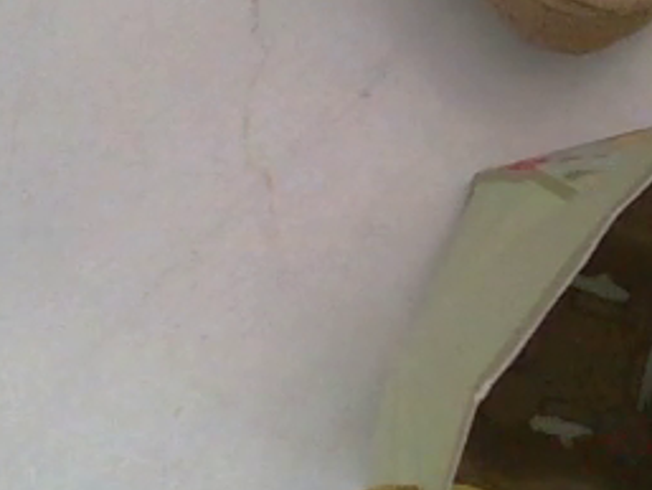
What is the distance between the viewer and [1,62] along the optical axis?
34.1cm

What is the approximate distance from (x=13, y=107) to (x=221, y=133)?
2.75 inches

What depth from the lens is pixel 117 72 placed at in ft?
1.117

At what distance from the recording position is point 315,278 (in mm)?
334

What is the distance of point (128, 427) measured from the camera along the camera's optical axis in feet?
1.086

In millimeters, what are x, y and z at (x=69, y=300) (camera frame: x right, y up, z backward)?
(-83, -18, -334)

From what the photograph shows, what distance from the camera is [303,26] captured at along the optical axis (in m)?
0.341

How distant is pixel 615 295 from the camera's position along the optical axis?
32.5 cm

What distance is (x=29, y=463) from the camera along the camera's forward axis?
1.084ft

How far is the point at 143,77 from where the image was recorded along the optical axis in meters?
0.340

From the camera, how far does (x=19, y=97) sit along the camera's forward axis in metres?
0.340

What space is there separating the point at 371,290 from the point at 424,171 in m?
0.044

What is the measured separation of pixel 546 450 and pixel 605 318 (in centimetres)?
4.7

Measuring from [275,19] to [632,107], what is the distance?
0.128m

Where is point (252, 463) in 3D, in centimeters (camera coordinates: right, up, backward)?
(-2.3, -6.9, -32.9)

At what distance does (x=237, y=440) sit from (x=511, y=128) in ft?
0.452

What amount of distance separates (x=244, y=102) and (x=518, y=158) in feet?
0.312

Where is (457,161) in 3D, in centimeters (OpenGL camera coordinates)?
(4.5, 2.9, -33.7)
